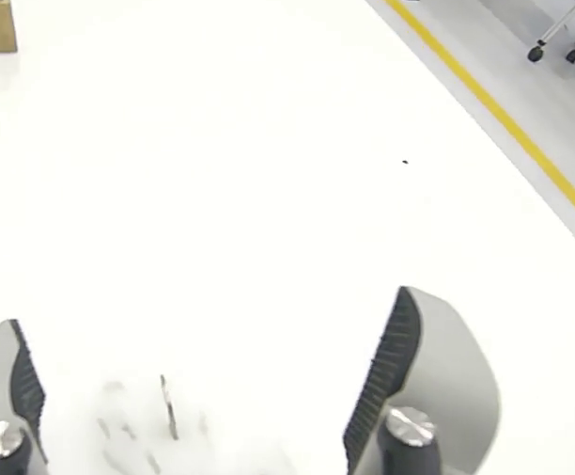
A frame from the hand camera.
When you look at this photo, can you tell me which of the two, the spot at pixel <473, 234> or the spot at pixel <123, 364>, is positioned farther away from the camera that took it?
It would be the spot at pixel <473, 234>.

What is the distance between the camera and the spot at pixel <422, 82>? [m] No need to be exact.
Roughly 0.41 m from the viewpoint.

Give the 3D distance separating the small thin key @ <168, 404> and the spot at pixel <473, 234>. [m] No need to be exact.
It comes to 0.22 m.

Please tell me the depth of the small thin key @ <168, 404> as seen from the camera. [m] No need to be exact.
Roughly 0.18 m.

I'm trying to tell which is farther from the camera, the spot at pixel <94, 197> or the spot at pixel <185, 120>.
The spot at pixel <185, 120> is further away.

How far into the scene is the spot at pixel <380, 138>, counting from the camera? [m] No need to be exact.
Depth: 0.34 m.

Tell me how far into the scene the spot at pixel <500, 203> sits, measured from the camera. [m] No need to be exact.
The camera is 0.34 m from the spot at pixel <500, 203>.

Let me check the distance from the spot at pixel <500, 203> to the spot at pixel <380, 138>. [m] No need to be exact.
~0.09 m

